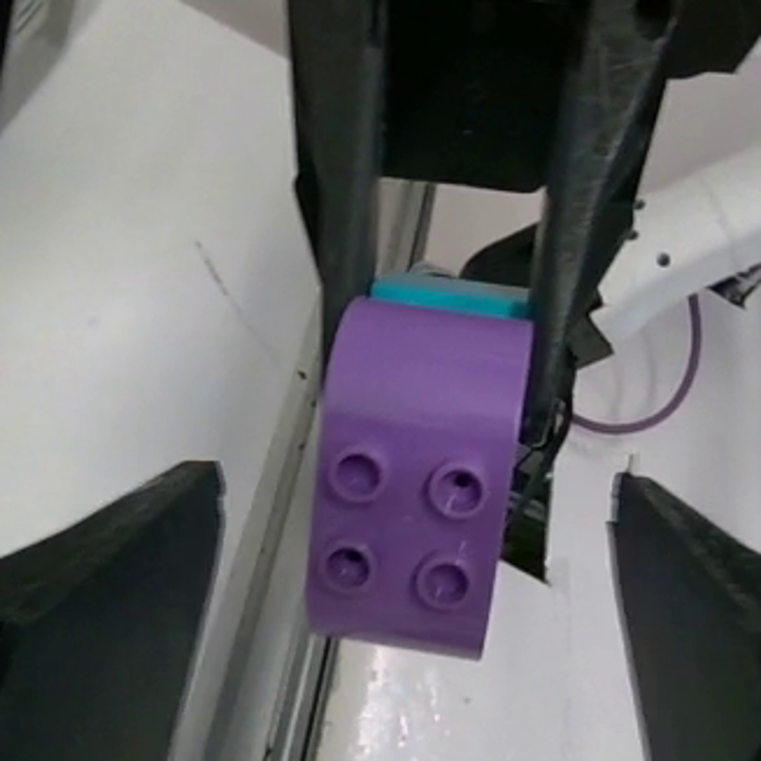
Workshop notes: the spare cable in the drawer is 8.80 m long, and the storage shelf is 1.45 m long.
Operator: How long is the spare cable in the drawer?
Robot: 8.80 m
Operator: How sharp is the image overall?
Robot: The image is somewhat soft and grainy, with little fine detail.
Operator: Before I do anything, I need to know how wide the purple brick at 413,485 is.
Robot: It measures about 3.1 cm.
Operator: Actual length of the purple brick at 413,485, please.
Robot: Roughly 7.2 cm.
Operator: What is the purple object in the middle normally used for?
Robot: Building things in play
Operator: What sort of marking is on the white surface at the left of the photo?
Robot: A thin dark scratch-like line
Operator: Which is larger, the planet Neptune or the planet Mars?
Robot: Neptune is much larger than Mars.
